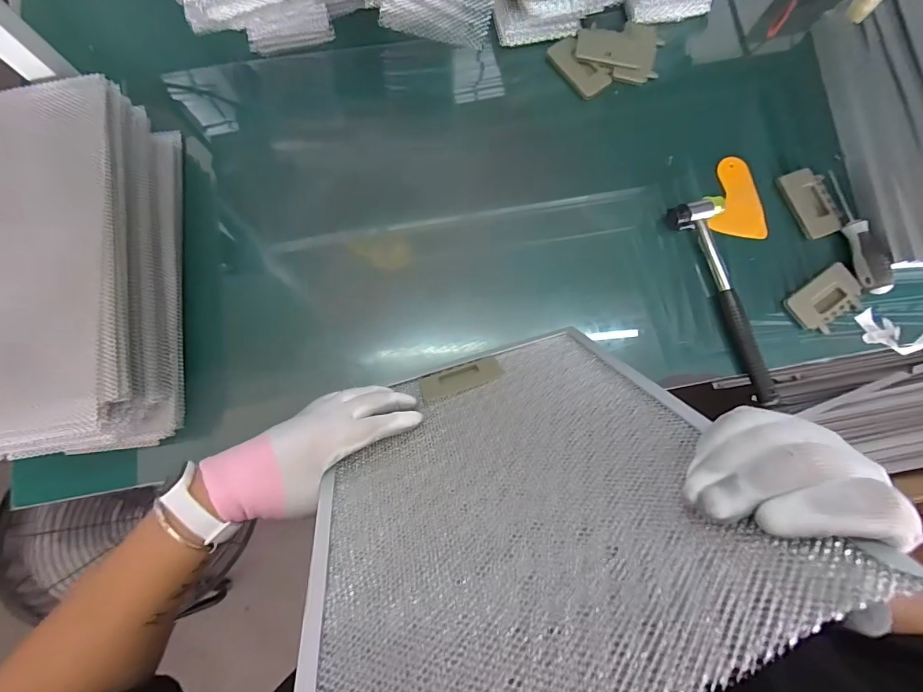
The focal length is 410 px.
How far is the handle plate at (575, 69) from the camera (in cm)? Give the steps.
Edges: (556, 42), (602, 91)
Physical size ≈ 8.5 cm
Size in pixels = √((602 − 556)² + (91 − 42)²) = 67 px
Distance from the camera = focal length × physical size ÷ size in pixels = 410 × 8.5 ÷ 67 = 52.0 cm
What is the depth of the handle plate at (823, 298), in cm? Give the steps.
Edges: (798, 323), (853, 276)
Physical size ≈ 8.5 cm
Size in pixels = √((853 − 798)² + (323 − 276)²) = 72 px
Distance from the camera = focal length × physical size ÷ size in pixels = 410 × 8.5 ÷ 72 = 48.4 cm
